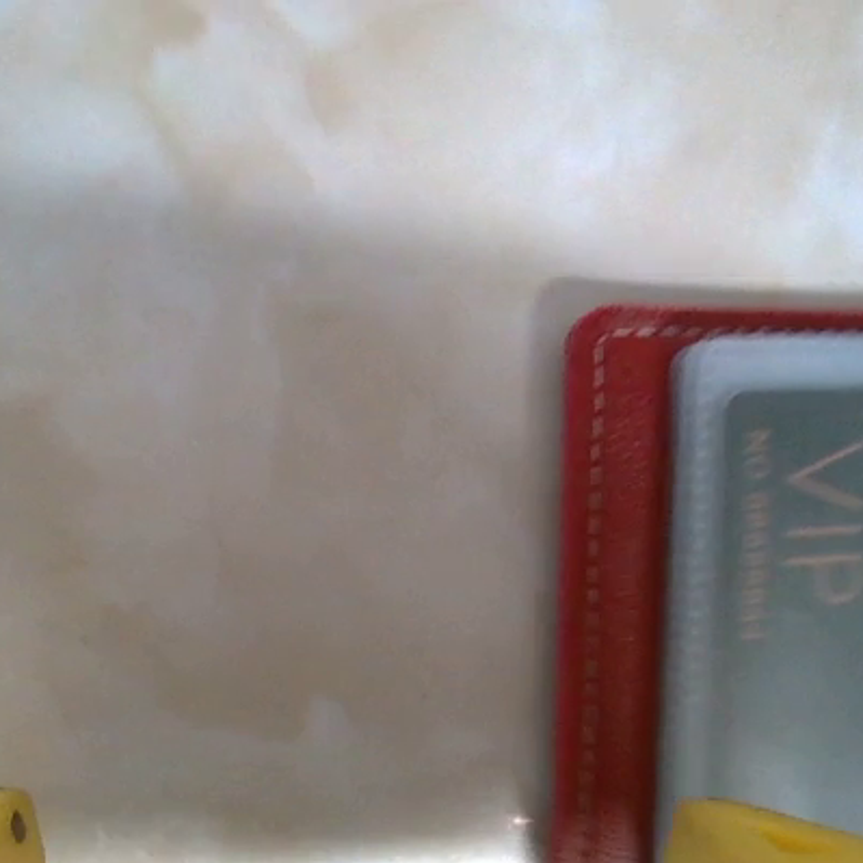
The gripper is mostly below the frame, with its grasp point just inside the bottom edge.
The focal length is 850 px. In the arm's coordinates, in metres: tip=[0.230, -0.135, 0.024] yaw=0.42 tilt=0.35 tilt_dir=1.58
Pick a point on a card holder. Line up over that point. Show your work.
Card holder: at (606, 693)
Where the gripper would land: (335, 774)
Error right in the picture ~ 0.034 m
Error up in the picture ~ 0.011 m
Picture right, in the arm's axes = (cos(yaw), sin(yaw)) = (cos(0.42), sin(0.42)) = (0.913, 0.408)
Picture up, in the arm's axes = (-sin(yaw), cos(yaw)) = (-0.408, 0.913)
Move = error right * picture right + error up * picture up = 0.034 * (0.913, 0.408) + 0.011 * (-0.408, 0.913) = (0.027, 0.024) m
New position = tip + move = (0.230, -0.135) + (0.027, 0.024) = (0.257, -0.111) m
Length of the move = sqrt(0.027**2 + 0.024**2) = 0.036 m
Lined up before moving (within 0.02 m)? 0.036 >= 0.02, so no
